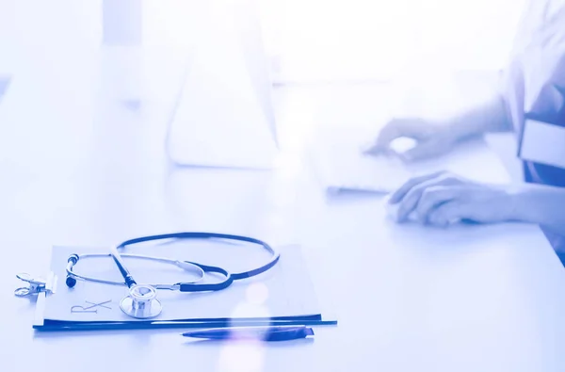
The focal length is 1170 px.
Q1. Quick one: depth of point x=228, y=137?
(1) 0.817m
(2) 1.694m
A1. 2

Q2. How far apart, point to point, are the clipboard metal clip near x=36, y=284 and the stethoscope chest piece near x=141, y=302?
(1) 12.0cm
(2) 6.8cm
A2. 1

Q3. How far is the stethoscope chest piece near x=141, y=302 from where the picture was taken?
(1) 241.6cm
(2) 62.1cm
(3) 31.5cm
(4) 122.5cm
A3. 4

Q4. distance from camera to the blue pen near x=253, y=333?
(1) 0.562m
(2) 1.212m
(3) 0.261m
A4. 2

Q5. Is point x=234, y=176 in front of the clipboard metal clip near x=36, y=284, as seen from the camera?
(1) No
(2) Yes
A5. 1

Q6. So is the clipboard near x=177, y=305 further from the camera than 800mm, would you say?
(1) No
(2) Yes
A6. 2

